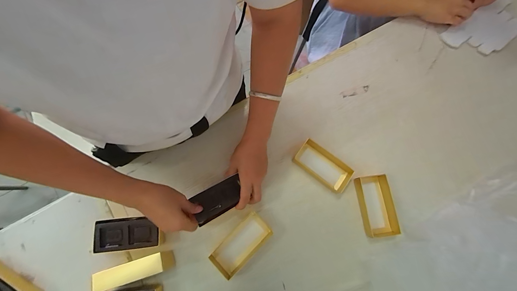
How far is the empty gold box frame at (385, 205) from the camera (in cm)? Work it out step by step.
Endpoints: (370, 175), (383, 236)
Physical span: about 12.5 cm
Span in the image = sqrt((383 - 370)^2 + (236 - 175)^2) = 62 px
Focal length: about 230 px
Distance = focal length * physical span / span in the image = 230 * 12.5 / 62 = 46.4 cm
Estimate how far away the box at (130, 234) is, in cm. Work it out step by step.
Endpoints: (93, 238), (159, 231)
Physical span: about 12.3 cm
Span in the image = sqrt((159 - 93)^2 + (238 - 231)^2) = 66 px
Distance = focal length * physical span / span in the image = 230 * 12.3 / 66 = 42.9 cm
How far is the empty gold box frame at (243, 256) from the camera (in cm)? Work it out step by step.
Endpoints: (264, 220), (216, 268)
Physical span: about 12.7 cm
Span in the image = sqrt((264 - 216)^2 + (268 - 220)^2) = 68 px
Distance = focal length * physical span / span in the image = 230 * 12.7 / 68 = 43.0 cm
